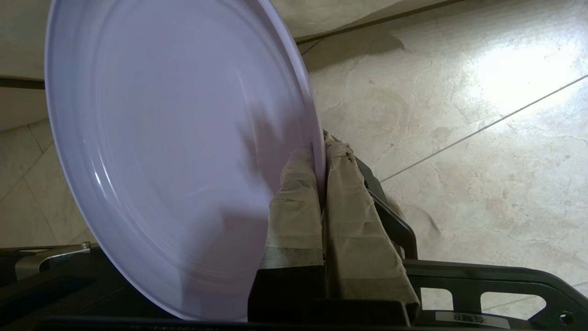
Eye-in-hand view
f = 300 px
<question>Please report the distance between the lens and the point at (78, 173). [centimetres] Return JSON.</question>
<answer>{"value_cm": 19.4}</answer>
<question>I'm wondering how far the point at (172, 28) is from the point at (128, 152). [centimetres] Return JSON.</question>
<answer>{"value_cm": 9.0}</answer>
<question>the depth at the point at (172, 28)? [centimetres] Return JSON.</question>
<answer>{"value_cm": 15.6}</answer>
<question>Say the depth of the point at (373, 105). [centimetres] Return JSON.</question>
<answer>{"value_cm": 61.5}</answer>
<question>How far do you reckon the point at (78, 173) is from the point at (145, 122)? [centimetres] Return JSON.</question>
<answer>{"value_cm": 5.7}</answer>
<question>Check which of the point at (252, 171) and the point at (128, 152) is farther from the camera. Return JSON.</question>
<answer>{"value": "point at (128, 152)"}</answer>
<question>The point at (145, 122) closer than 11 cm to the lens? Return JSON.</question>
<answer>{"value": false}</answer>
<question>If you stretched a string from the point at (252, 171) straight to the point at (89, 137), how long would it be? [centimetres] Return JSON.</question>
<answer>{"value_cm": 11.5}</answer>
